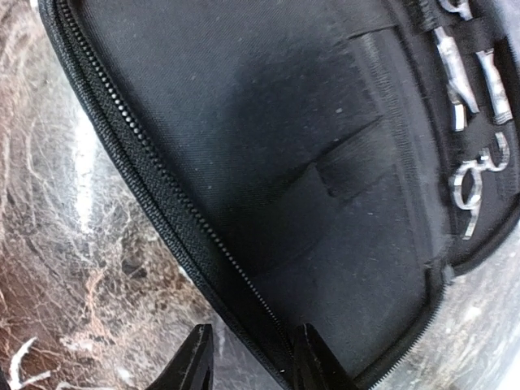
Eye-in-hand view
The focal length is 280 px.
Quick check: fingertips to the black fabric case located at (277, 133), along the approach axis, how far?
2.9 centimeters

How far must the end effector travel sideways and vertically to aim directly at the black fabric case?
0.8 centimeters to the right, then 6.7 centimeters up

